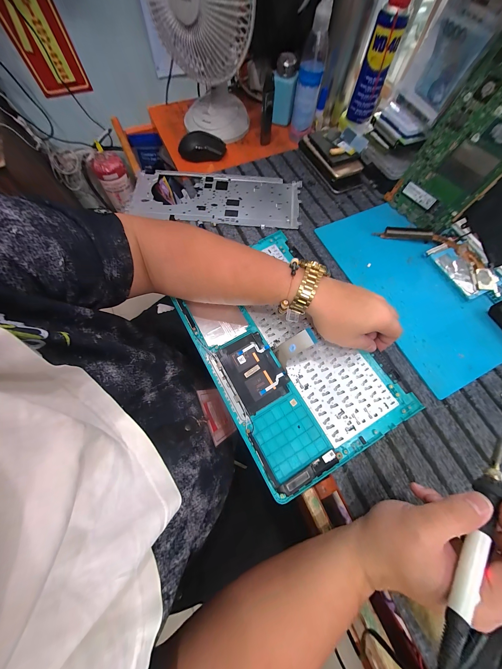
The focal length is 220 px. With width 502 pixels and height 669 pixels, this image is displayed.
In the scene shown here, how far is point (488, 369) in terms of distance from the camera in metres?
0.336

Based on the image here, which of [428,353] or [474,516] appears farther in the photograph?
[428,353]

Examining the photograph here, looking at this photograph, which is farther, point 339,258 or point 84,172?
point 84,172

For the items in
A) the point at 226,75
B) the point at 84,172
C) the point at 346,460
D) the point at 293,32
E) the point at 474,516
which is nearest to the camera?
the point at 474,516

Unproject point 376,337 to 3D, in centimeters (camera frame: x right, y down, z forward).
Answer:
(18.8, 0.4, 33.2)

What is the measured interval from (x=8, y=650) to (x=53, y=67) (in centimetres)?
169.5

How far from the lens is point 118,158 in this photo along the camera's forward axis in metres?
1.121

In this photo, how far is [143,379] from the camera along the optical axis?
0.925ft

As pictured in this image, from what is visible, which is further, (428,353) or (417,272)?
(417,272)

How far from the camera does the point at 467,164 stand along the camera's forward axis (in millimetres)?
354

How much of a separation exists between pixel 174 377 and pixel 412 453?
35.6 cm

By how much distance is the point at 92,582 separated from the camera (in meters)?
0.147

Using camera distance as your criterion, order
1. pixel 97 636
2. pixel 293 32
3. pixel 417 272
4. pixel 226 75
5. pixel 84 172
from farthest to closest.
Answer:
pixel 84 172
pixel 293 32
pixel 226 75
pixel 417 272
pixel 97 636

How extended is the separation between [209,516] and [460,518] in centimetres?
29.9

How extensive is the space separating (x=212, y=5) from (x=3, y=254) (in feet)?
1.721

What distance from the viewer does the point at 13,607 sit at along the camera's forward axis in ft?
0.355

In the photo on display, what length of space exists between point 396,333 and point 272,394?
0.617 ft

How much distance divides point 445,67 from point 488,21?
0.048 metres

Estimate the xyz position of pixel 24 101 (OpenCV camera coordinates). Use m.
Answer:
(-0.939, -0.966, 0.916)

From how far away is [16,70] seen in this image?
0.896m

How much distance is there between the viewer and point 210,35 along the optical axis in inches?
15.90

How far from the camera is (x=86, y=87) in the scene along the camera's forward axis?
973 millimetres

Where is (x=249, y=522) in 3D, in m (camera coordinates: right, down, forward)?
(-0.003, 0.336, 0.396)
